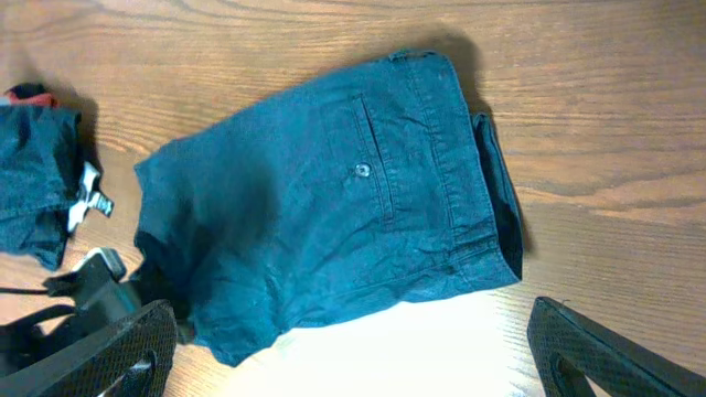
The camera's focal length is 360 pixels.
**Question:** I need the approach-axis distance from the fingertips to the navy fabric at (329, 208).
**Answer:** 27.8 centimetres

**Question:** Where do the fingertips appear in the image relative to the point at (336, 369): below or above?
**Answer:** above

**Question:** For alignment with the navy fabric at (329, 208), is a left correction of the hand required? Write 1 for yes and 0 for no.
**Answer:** 1

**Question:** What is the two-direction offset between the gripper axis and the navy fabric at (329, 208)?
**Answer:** left by 2.4 centimetres, down by 10.3 centimetres

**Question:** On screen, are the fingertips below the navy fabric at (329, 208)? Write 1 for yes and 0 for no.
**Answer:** 1

